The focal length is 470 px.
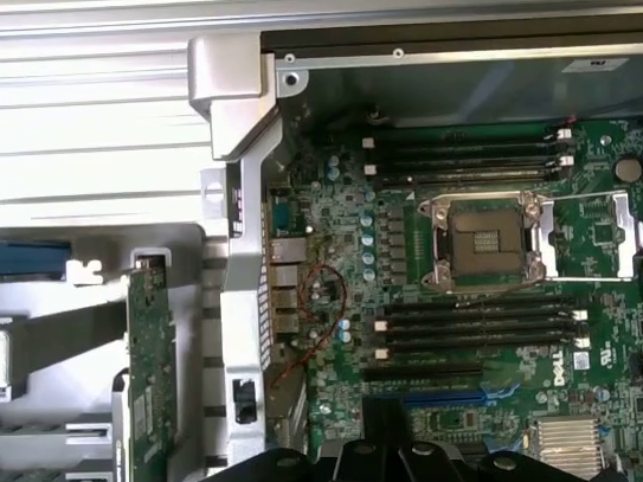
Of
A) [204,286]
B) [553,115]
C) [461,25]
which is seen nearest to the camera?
[461,25]

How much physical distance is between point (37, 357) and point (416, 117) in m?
0.286

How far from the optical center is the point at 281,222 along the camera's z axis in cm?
35.9

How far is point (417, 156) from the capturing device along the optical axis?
35.8 centimetres

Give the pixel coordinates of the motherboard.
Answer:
[610, 222]

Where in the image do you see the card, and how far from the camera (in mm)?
(152, 381), 326 mm

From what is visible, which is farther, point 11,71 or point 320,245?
point 11,71

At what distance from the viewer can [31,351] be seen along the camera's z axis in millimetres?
260

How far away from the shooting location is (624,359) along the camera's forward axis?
34.8cm

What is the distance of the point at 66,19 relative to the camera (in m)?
0.399

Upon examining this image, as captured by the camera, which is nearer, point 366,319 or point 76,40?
point 366,319

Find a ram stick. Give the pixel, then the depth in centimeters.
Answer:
[18, 426], 37.8 centimeters

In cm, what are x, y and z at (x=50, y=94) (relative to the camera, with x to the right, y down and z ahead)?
(-22.9, -12.5, 39.9)

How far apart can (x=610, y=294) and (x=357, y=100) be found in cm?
24.7

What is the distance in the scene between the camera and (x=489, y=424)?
0.353 meters

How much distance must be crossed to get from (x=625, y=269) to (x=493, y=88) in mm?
154

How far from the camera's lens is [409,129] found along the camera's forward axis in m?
0.361

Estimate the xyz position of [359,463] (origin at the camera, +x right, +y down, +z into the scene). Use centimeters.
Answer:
(0.8, 4.7, 9.9)

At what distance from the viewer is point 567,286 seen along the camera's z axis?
1.157 feet

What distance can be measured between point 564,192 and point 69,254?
37.8cm
